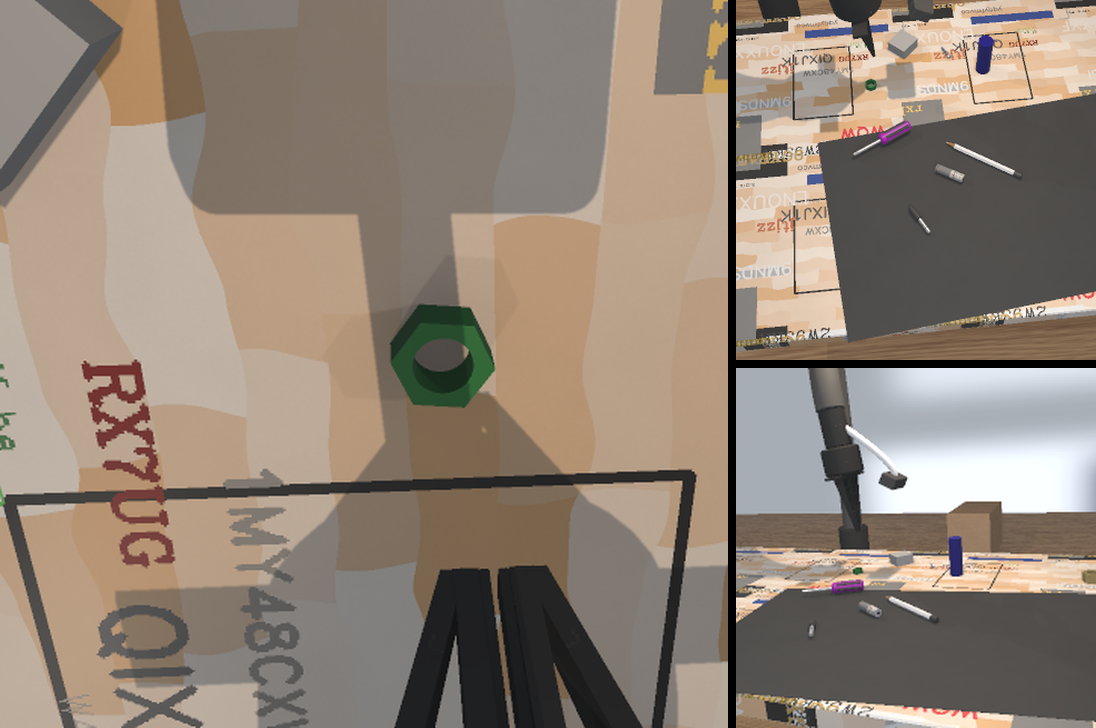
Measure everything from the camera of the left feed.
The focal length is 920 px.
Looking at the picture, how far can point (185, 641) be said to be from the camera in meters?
0.241

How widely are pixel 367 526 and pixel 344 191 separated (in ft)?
0.273

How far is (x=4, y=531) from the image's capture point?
22.6 cm

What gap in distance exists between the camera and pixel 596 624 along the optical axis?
23.7 cm

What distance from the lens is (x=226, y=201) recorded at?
18.8 centimetres

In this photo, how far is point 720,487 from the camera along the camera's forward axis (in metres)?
0.217

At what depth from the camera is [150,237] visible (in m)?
0.192

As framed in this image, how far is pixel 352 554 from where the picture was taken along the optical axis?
22.8cm

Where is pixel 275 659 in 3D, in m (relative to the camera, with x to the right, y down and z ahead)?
(-0.023, 0.077, 0.244)

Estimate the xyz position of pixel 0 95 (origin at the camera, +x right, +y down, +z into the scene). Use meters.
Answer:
(-0.061, -0.045, 0.159)

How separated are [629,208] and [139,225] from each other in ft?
0.329

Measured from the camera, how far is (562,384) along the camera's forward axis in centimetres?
20.5

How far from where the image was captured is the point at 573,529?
22.3 cm

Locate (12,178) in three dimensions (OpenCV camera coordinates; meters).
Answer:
(-0.069, -0.036, 0.185)
